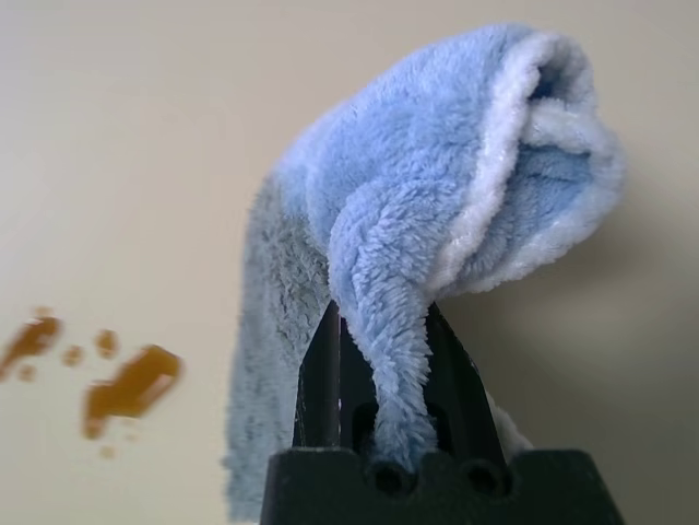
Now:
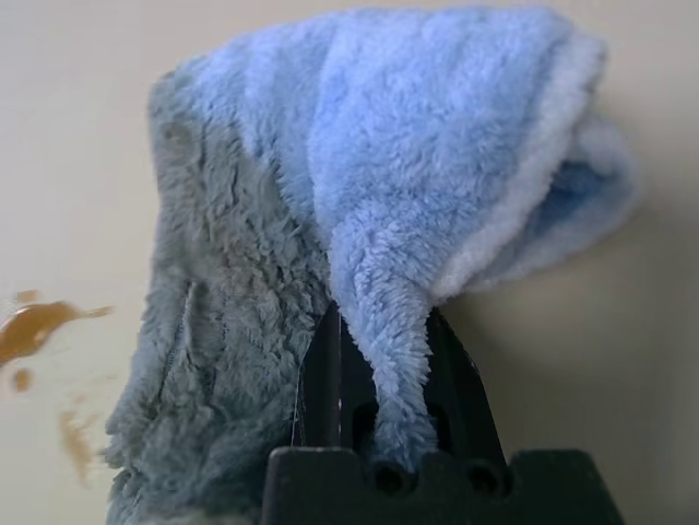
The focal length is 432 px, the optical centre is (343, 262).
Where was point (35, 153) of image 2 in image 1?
[83, 196]
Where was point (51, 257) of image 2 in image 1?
[81, 276]
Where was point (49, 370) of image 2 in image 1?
[65, 361]
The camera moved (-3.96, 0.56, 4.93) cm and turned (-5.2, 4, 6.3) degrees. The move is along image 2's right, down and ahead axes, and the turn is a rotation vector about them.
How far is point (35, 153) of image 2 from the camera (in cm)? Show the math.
In image 1: (83, 196)
Lens distortion: small
Corrected for the turn = (83, 196) rotated by (5.2, -4, -6.3) degrees = (27, 184)
Disparity in y = 184 - 153 = 31 px
Pixels from centre = 184 - 262 = -78 px
Depth = (focal length * move down - pixels from centre * move ahead) / disparity = (432 * 0.56 - (-78) * 4.93) / 31 = (241.92 - (-384.54)) / 31 = 626.46 / 31 = 20.2 cm
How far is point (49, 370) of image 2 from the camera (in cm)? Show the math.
In image 1: (65, 361)
Lens distortion: small
Corrected for the turn = (65, 361) rotated by (5.2, -4, -6.3) degrees = (38, 356)
Disparity in y = 356 - 370 = -14 px
Pixels from centre = 356 - 262 = 94 px
Depth = (focal length * move down - pixels from centre * move ahead) / disparity = (432 * 0.56 - 94 * 4.93) / (-14) = (241.92 - 463.42) / (-14) = -221.5 / (-14) = 15.8 cm
